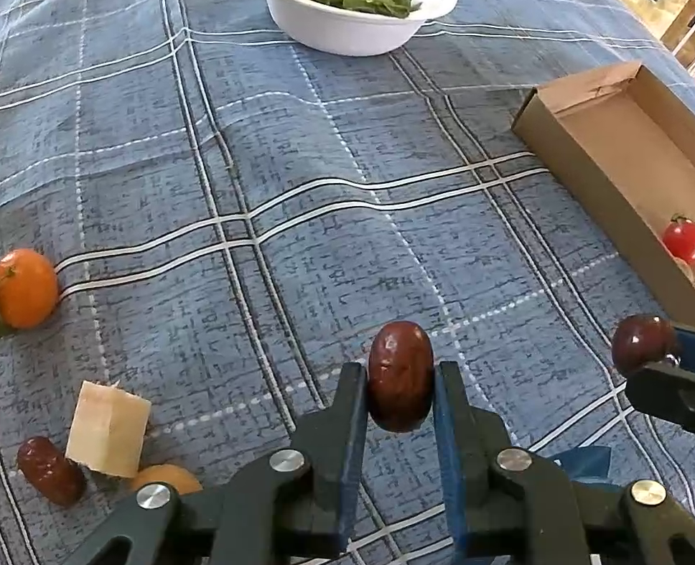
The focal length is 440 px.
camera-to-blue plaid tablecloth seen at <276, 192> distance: 216 mm
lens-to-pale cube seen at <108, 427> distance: 134 mm
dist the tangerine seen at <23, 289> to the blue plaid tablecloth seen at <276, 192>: 131 mm
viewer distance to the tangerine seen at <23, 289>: 153 mm
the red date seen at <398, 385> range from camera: 114 mm
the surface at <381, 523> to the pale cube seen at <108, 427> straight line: 110 mm
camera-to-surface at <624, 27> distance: 432 mm
